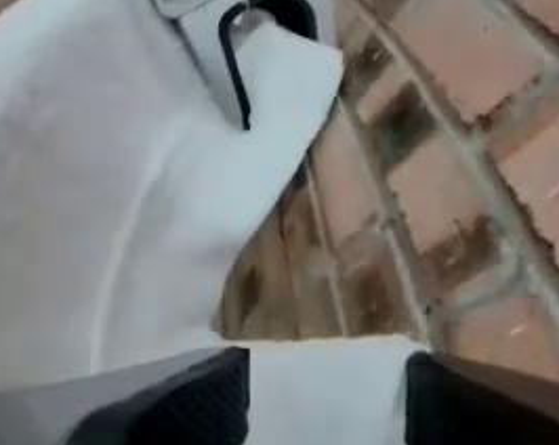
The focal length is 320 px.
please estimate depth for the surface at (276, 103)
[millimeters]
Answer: approx. 235 millimeters
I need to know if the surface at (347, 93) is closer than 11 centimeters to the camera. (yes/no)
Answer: no
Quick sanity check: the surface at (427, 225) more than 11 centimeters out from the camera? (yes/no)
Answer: yes
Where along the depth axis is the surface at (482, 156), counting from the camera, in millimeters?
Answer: approx. 127 millimeters
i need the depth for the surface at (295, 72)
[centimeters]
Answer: approx. 22.7 centimeters
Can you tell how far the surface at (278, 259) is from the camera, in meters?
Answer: approx. 0.297 meters
